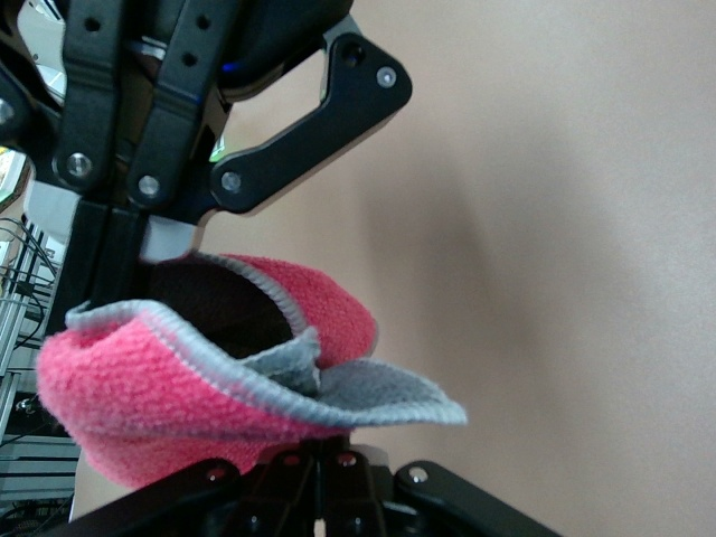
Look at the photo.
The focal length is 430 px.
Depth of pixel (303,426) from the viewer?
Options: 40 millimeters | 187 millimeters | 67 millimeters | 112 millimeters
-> 112 millimeters
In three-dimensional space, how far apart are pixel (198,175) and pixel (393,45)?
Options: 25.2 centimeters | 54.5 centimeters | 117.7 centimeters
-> 54.5 centimeters
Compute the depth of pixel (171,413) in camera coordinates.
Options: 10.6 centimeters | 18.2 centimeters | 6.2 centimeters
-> 10.6 centimeters
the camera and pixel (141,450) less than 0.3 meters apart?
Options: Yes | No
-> Yes
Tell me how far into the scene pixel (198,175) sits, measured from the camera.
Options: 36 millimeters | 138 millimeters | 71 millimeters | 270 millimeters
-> 138 millimeters
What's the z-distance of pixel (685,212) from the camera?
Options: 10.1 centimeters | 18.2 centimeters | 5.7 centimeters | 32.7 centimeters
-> 32.7 centimeters
